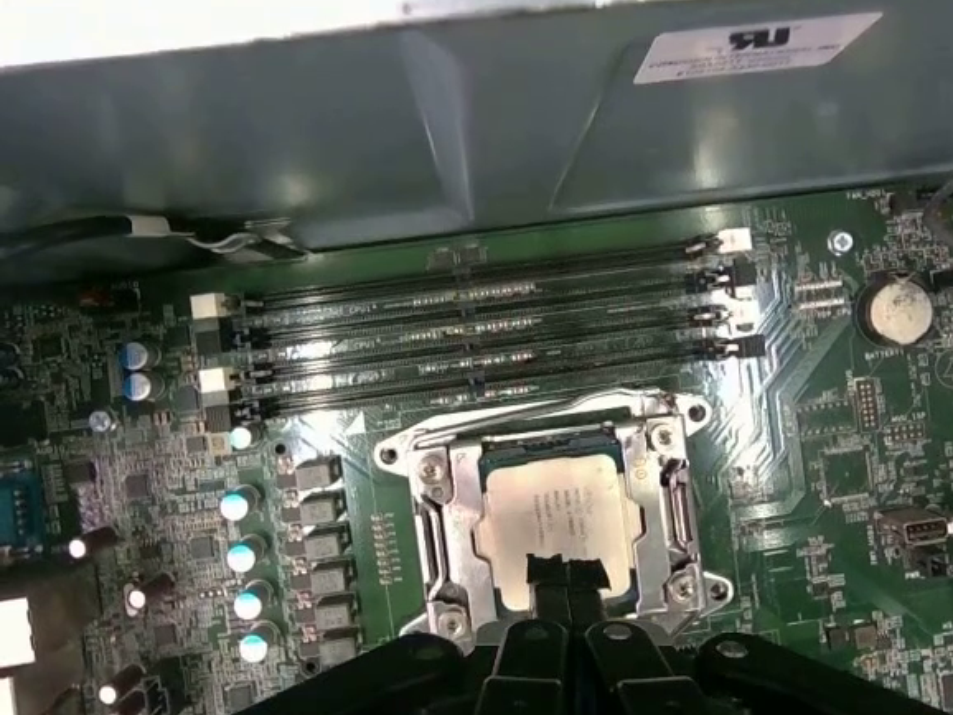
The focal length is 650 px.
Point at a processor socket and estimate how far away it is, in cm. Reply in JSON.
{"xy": [581, 478], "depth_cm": 19.3}
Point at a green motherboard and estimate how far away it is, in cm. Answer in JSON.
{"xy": [851, 415], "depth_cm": 20.6}
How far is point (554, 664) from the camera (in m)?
0.102
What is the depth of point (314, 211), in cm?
15.4
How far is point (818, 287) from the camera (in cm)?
20.6
